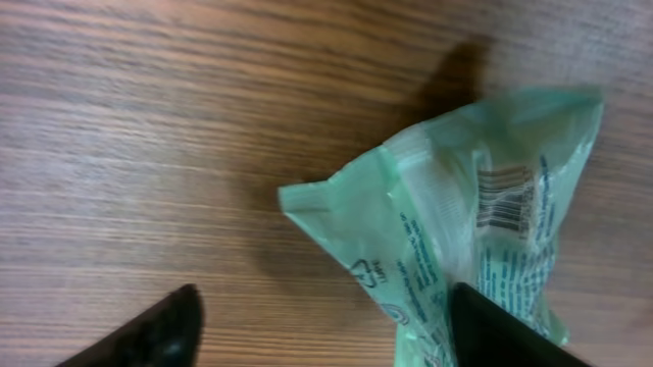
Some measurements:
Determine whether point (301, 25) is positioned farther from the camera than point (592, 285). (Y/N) N
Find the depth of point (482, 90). About 4 inches.
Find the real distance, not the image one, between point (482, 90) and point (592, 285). Looks like 5 inches.
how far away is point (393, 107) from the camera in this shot Somewhere near 4 inches.
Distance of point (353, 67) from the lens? Point (353, 67) sits about 4 inches away.
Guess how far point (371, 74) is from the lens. I'd estimate 4 inches.
